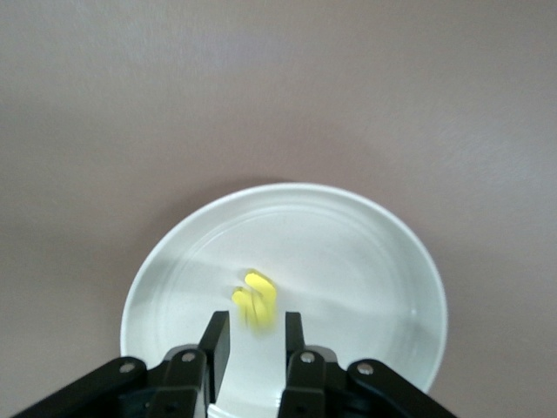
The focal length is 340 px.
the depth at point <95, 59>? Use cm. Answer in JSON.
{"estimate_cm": 18.7}

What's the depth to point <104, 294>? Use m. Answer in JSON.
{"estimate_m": 0.215}

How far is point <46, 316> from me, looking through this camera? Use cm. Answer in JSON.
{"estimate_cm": 21.5}

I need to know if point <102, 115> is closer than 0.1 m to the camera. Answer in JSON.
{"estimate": false}

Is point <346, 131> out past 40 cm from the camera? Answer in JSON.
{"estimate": false}

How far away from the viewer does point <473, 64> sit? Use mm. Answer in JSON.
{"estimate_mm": 205}

